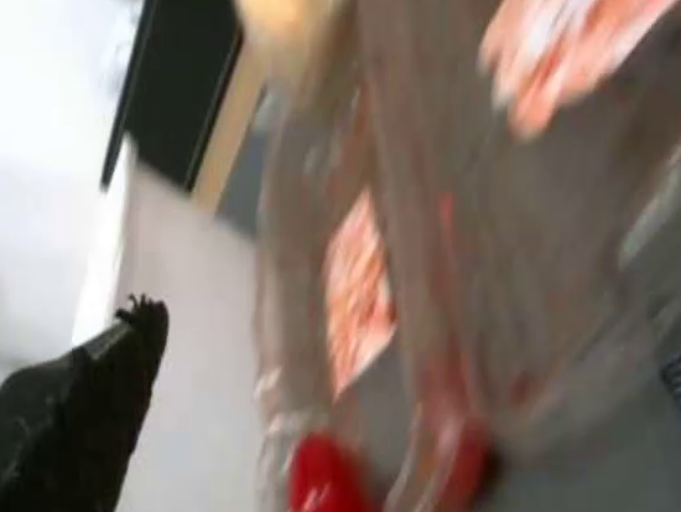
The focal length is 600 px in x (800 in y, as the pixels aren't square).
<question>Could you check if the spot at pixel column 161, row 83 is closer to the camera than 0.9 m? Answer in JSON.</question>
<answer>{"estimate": true}</answer>
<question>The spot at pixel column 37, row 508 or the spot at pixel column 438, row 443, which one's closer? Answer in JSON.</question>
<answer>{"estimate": "spot at pixel column 37, row 508"}</answer>
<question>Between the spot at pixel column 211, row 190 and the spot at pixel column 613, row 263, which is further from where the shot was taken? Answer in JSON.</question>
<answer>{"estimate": "spot at pixel column 211, row 190"}</answer>
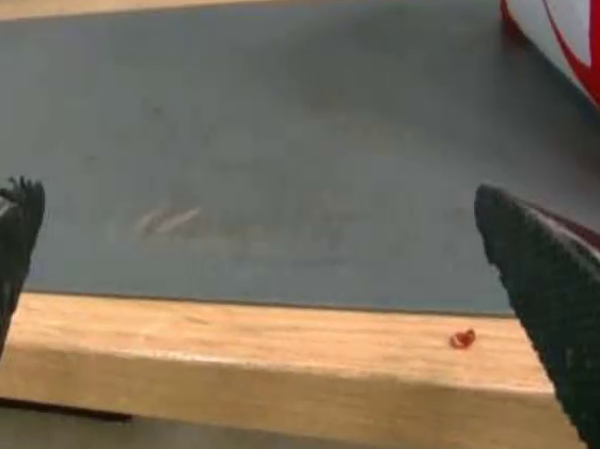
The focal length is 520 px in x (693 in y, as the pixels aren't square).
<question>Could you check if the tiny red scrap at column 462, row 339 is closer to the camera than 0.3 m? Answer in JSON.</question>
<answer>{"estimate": true}</answer>
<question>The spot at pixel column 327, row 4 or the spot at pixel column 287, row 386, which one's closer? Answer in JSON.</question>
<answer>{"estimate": "spot at pixel column 287, row 386"}</answer>
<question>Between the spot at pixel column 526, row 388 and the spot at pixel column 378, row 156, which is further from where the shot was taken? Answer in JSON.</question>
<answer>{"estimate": "spot at pixel column 378, row 156"}</answer>
